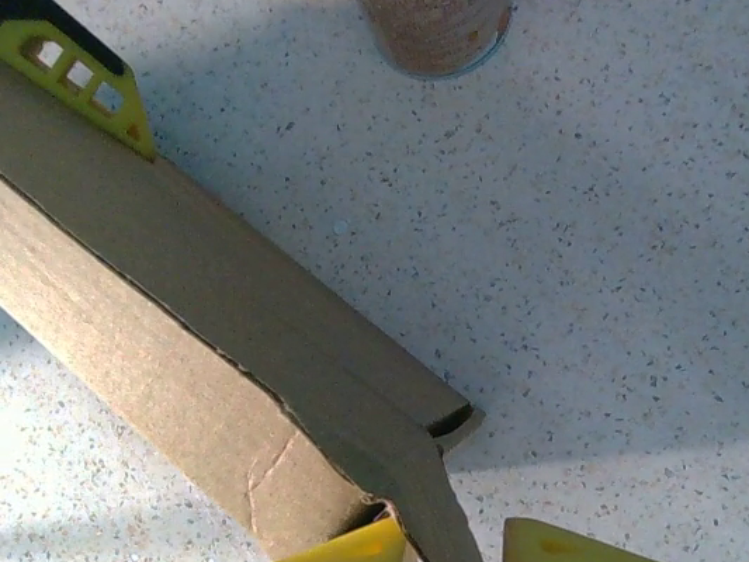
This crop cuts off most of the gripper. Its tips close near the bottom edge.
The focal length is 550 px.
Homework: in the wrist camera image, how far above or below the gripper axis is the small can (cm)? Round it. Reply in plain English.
9 cm up.

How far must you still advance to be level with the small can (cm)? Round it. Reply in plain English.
That'd be 21 cm.

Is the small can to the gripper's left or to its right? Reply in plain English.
From what I can see, left.

